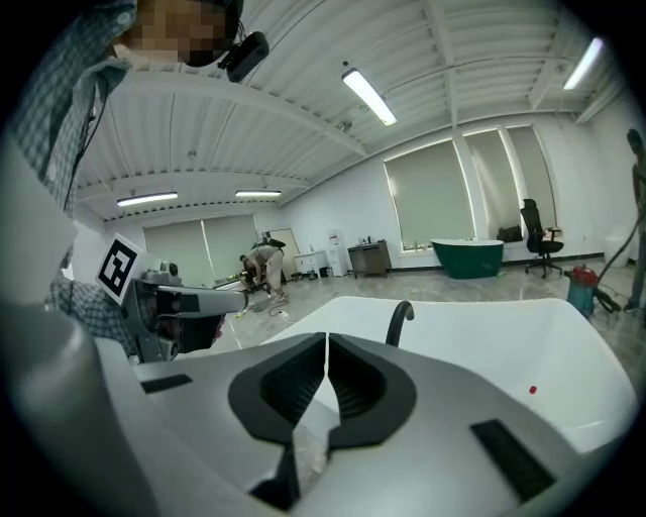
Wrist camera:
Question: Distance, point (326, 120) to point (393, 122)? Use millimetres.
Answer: 1055mm

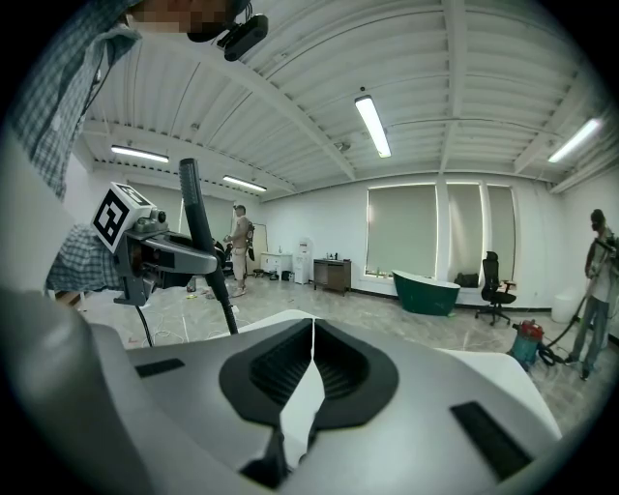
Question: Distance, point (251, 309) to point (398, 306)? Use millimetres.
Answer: 2749mm

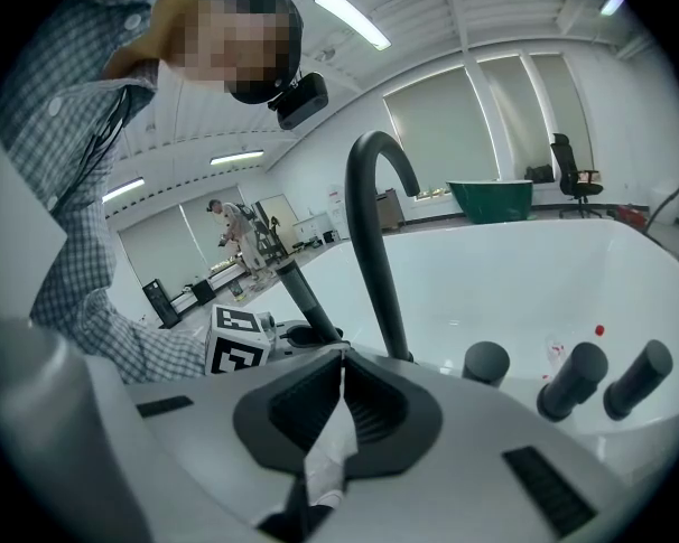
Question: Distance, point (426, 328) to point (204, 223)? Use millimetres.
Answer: 5521mm

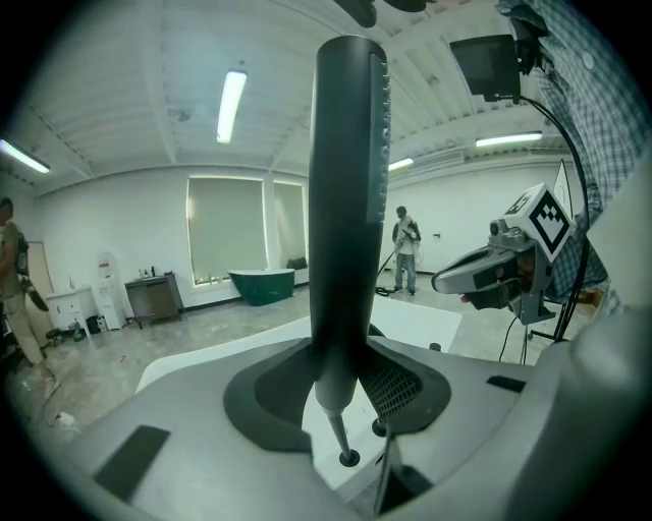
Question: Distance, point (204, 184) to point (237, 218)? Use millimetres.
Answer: 1034mm

